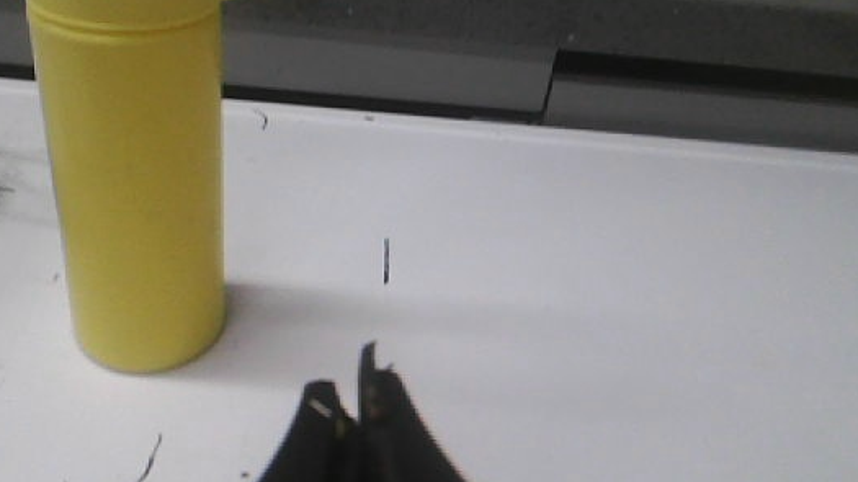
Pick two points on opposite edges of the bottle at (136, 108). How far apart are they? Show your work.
Actual span ≈ 5.8 cm
Edge pixels: (45, 115), (219, 102)
Apparent span = √((219 − 45)² + (115 − 102)²) = 174 px
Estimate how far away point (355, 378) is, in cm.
33.3
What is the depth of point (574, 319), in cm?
37.4
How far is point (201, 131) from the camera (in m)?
0.28
